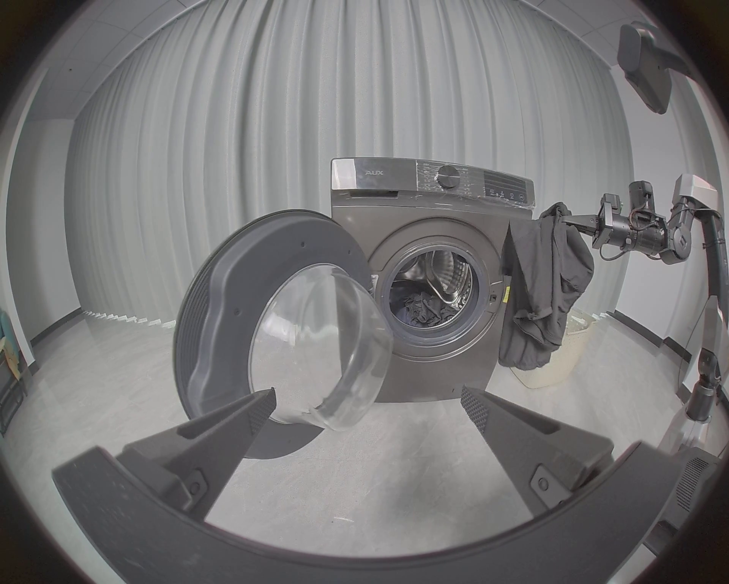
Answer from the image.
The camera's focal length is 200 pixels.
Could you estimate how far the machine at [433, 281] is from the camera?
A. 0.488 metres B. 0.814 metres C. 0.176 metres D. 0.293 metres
B
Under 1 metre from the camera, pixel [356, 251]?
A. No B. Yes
B
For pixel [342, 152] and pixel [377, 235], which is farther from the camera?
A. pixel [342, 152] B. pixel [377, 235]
A
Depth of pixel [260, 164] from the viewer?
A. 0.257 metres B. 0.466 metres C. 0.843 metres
C
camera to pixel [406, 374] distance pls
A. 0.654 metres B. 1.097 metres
A
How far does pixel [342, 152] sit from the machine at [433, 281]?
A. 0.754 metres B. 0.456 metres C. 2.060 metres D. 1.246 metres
A
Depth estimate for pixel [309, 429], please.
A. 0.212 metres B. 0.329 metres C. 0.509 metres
B
